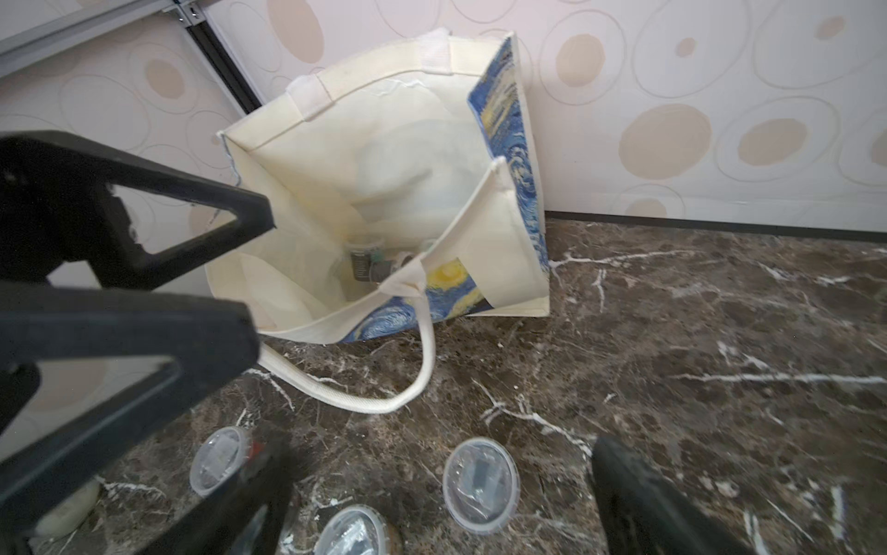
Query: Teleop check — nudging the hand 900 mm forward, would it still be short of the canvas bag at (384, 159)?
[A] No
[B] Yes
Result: [A] No
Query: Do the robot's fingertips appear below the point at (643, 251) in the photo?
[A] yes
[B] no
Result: [A] yes
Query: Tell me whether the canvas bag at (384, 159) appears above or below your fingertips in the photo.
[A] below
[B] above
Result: [B] above
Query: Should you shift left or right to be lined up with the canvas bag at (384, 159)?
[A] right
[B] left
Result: [B] left
